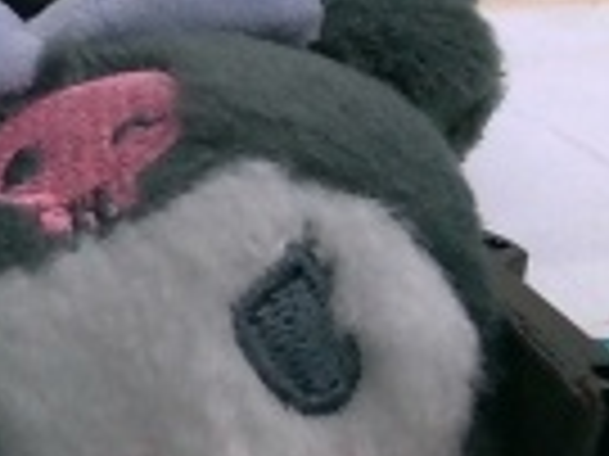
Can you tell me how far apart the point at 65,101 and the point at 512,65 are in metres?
0.425

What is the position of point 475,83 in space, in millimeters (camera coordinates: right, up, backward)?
(17, 15, -111)

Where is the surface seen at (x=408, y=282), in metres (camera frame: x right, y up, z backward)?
(0.008, -0.004, -0.081)

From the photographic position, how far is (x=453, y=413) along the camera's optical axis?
8.1 cm

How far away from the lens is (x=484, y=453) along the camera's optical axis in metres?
0.083

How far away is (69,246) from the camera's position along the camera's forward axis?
7.6 centimetres

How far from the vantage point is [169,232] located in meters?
0.076

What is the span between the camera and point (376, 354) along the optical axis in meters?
0.079

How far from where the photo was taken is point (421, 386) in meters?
0.080

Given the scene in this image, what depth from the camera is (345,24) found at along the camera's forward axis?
0.358 feet

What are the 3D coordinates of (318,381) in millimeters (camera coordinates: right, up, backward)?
(1, -12, -77)

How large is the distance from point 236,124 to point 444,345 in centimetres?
2.4

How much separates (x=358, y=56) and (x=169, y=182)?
3.8cm

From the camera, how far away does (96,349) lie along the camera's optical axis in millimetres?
73

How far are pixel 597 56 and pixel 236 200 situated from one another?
0.466m

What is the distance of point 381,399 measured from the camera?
78mm
